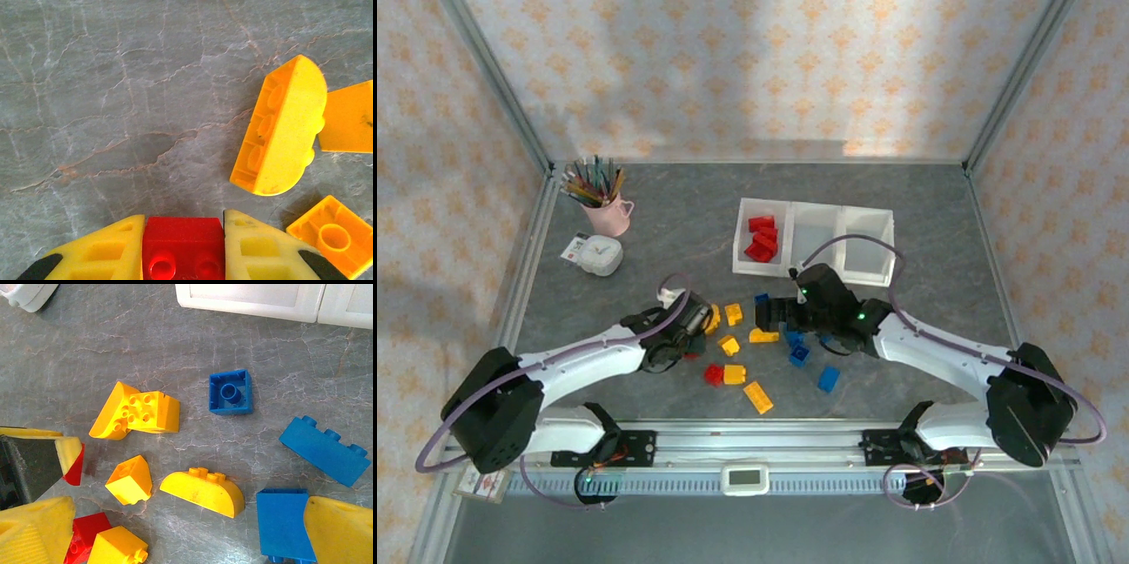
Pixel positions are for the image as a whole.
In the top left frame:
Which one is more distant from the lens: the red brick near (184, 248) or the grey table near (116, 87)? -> The grey table
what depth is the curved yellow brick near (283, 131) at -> 9.7 centimetres
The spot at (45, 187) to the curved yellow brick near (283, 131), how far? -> 11.6 centimetres
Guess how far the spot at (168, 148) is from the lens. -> 12.2 centimetres
